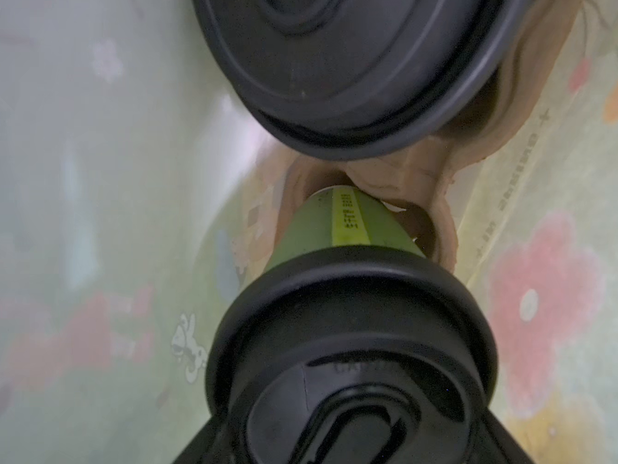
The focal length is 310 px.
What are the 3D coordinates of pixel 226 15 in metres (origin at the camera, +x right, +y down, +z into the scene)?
(-0.021, -0.052, 0.084)

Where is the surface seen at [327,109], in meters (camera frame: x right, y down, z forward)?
(0.005, -0.029, 0.077)

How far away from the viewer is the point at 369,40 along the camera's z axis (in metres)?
0.065

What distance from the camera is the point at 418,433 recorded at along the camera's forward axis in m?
0.072

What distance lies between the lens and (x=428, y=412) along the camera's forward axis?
0.228ft

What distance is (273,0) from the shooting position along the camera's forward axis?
0.072 m

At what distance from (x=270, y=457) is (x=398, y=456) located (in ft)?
0.103

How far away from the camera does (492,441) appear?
6.8 cm

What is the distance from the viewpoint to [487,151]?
0.314ft

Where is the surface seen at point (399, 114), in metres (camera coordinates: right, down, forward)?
(0.024, -0.029, 0.079)

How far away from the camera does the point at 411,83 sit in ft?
0.229

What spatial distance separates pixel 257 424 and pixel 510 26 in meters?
0.099

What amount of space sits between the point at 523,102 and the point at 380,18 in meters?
0.053

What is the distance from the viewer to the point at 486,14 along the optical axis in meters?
0.061

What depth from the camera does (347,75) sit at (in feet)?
0.230

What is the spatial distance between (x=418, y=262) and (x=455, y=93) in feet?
0.128

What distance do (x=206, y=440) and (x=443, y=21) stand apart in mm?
101
